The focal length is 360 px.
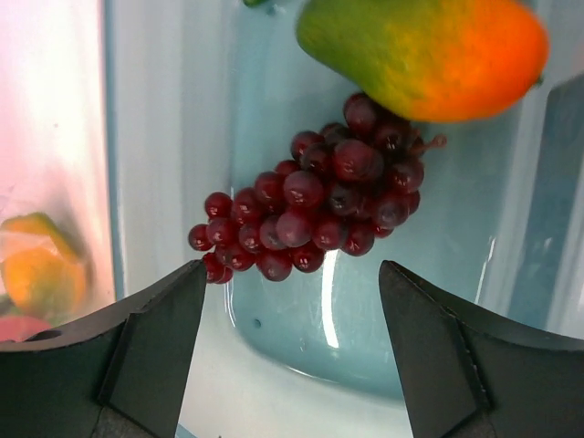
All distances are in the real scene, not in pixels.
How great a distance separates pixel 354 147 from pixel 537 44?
82mm

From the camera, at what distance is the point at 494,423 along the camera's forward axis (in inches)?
2.67

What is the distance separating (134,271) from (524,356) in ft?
1.141

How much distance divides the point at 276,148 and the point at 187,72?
3.83 inches

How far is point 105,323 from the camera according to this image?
8.3 centimetres

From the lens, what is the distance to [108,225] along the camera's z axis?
1.147 feet

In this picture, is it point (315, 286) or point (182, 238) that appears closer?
point (315, 286)

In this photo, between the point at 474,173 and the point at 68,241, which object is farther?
the point at 68,241

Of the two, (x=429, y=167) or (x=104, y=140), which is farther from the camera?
(x=104, y=140)

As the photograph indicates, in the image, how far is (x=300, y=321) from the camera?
27.2cm

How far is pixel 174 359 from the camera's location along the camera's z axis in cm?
11.1

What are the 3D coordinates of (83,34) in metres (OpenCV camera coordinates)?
(-0.190, -0.169, 0.316)

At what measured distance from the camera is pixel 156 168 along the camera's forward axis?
1.011 feet

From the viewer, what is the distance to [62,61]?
33.4 cm

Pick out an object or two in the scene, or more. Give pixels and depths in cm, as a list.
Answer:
- teal tray [365, 339]: 25.2 cm

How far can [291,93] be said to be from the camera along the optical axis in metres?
0.242

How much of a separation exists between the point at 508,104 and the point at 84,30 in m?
0.346

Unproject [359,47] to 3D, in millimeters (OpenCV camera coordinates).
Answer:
(29, -80, 163)
